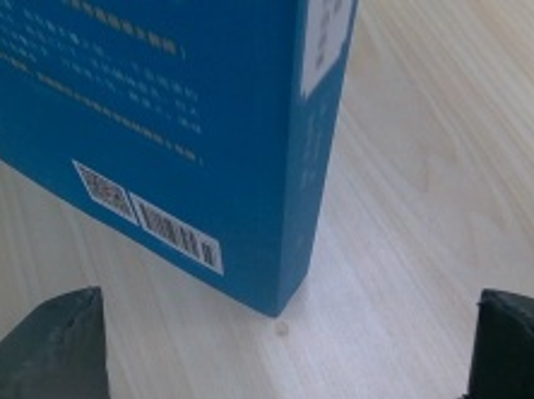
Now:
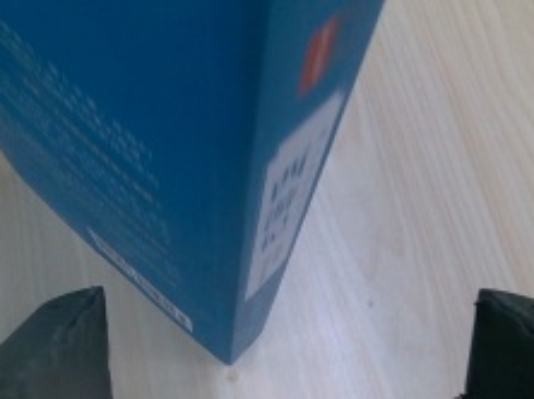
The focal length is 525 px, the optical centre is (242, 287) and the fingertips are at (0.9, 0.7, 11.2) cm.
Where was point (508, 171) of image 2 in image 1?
out of view
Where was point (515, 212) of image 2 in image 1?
out of view
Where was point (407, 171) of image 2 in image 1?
[437, 74]
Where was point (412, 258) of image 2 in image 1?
[468, 161]
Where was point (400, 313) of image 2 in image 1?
[470, 223]
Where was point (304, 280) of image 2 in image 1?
[346, 207]
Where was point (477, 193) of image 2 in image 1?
[524, 82]
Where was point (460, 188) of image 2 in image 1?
[503, 81]
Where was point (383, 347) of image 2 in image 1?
[459, 263]
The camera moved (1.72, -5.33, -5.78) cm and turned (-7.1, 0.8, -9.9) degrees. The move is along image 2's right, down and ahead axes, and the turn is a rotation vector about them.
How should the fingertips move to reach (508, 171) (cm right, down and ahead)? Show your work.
Match in image 1: out of view, so can't triangulate
Depth ≈ 31.3 cm
Right of the camera ≈ 16.0 cm
Down from the camera ≈ -7.0 cm
From the fingertips = (right, down, depth) − fingertips = (16.0, -7.0, 31.3) − (0.9, 0.7, 11.2) = (15.1, -7.7, 20.1) cm
Would the fingertips close on that exact spot? no
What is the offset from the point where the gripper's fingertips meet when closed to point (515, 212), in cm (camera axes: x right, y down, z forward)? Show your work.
Match in image 1: out of view, so can't triangulate
Depth ≈ 30.6 cm
Right of the camera ≈ 16.1 cm
Down from the camera ≈ -4.4 cm
From the fingertips = (right, down, depth) − fingertips = (16.1, -4.4, 30.6) − (0.9, 0.7, 11.2) = (15.2, -5.1, 19.4) cm
Would the fingertips close on that exact spot? no
